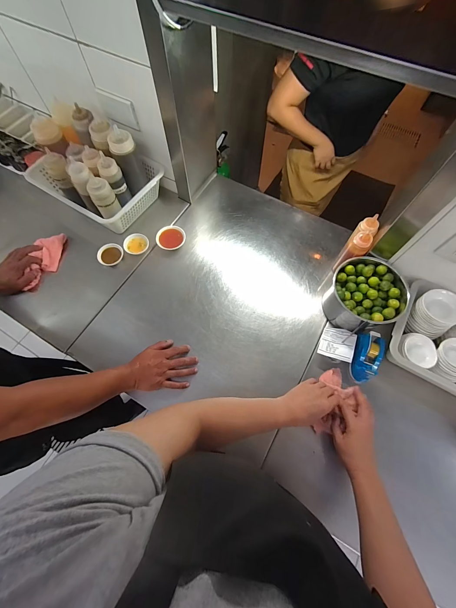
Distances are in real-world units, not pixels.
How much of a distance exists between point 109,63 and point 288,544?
102.8 centimetres

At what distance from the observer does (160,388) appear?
61.1cm

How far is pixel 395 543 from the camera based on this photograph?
398mm

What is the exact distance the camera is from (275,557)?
0.705 ft

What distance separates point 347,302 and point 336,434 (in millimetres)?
292

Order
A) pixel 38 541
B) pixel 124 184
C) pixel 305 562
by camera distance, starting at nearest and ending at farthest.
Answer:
pixel 38 541, pixel 305 562, pixel 124 184

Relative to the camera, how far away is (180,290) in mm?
735

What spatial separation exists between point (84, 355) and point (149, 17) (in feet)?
2.367

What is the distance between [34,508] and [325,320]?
26.14 inches

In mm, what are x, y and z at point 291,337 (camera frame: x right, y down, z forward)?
(166, 89, 673)

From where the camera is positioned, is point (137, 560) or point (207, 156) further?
point (207, 156)

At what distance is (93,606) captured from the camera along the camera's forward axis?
0.141m

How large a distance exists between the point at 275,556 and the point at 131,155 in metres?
0.842

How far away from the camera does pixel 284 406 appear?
1.680 ft

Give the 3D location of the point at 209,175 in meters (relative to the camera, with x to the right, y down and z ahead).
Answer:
(-0.063, -0.447, 0.886)

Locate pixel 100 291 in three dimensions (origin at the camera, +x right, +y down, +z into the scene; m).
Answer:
(-0.419, -0.041, 0.840)

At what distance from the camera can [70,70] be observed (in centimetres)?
66.6

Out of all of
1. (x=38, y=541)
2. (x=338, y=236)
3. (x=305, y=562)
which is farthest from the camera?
(x=338, y=236)

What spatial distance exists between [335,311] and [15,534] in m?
0.678

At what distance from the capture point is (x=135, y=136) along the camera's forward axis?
723mm

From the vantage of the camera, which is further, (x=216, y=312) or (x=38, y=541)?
(x=216, y=312)

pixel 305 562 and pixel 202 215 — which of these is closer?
pixel 305 562

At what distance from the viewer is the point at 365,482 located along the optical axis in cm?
46.6
